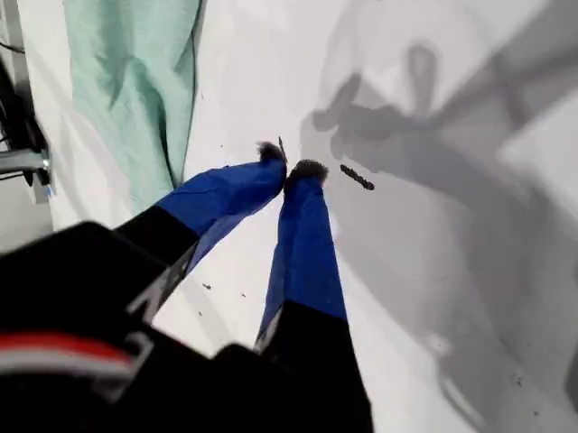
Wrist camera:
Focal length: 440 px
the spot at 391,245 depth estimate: 17.5 cm.
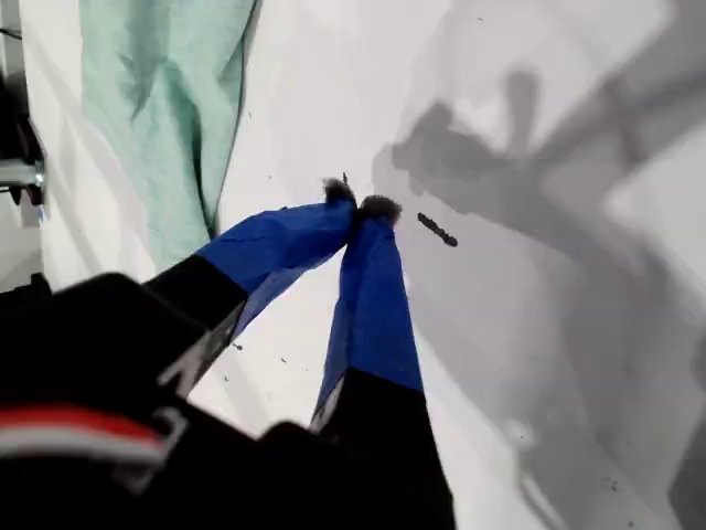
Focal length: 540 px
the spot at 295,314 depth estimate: 26.1 cm.
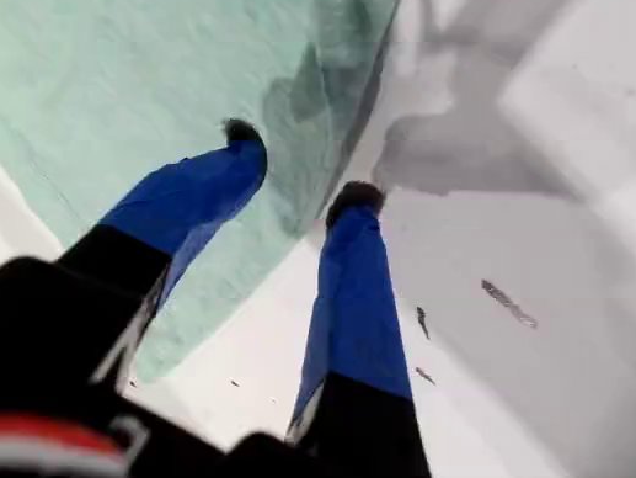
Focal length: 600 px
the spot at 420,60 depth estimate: 16.8 cm.
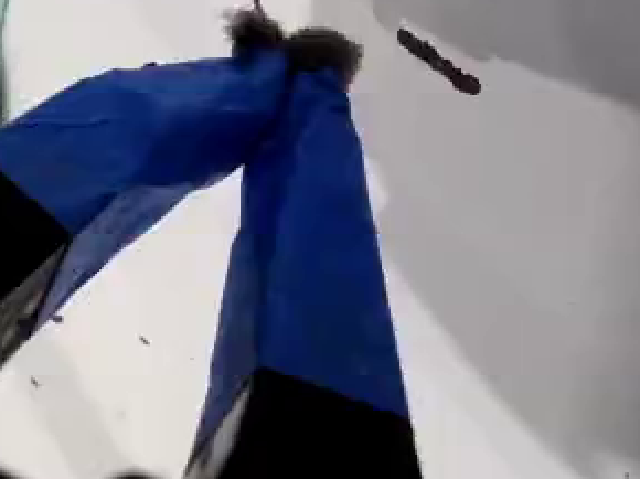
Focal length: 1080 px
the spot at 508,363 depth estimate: 18.9 cm.
